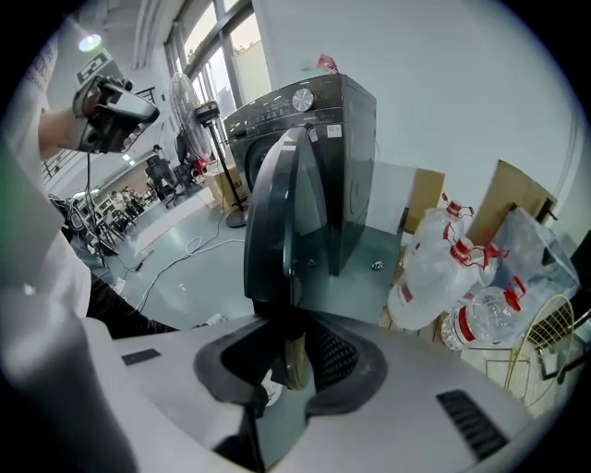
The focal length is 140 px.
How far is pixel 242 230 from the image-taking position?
4.193 ft

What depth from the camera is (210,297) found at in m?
0.803

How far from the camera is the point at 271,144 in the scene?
1.431 ft

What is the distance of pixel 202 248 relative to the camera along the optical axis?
46.69 inches

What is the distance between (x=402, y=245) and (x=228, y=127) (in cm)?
122.8

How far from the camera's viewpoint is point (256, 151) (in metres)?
0.513

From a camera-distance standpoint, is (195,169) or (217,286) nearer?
(217,286)

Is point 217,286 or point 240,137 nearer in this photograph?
point 240,137

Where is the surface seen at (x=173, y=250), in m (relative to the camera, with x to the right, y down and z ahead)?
(-1.359, 0.125, 1.249)

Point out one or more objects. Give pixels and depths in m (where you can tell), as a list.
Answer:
- door (278, 213)
- machine (323, 139): 0.334 m

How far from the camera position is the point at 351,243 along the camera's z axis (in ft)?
2.399

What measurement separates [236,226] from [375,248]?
123.0cm

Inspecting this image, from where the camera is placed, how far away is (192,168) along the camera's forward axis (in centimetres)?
253.0

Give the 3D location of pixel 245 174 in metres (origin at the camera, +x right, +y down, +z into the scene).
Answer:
(-0.264, -0.341, 0.664)

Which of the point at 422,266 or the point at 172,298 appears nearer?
the point at 422,266

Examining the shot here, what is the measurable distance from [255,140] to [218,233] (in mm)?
1117

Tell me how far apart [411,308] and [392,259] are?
371 millimetres

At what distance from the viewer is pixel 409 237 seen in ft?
2.806
